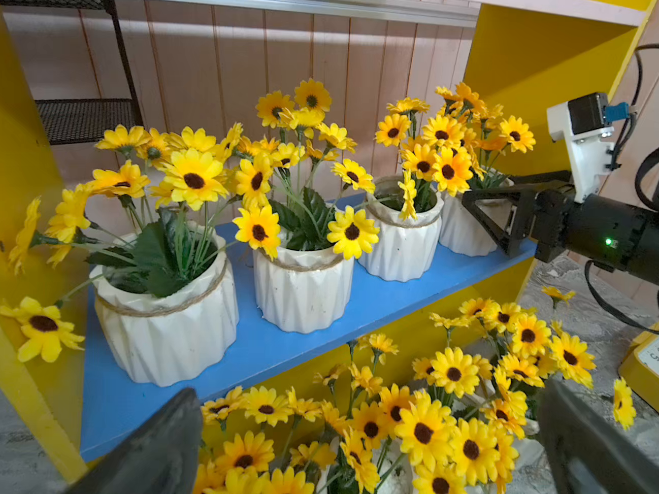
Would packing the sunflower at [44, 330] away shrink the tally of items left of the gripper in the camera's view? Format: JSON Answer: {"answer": "yes"}
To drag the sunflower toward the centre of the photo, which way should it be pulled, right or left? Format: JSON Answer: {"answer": "right"}
